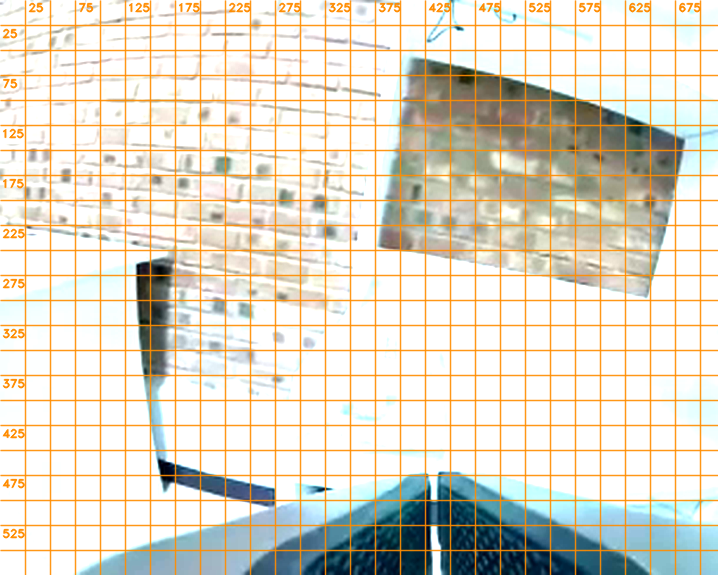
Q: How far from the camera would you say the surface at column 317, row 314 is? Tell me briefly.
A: Around 90.4 cm.
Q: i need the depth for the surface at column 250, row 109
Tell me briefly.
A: I'd estimate 81.2 cm.
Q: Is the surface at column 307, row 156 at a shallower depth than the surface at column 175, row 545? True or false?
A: false
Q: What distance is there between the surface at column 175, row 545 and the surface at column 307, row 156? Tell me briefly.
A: 84.3 cm
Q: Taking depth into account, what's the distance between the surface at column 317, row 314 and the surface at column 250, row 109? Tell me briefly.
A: Close to 52.4 cm.
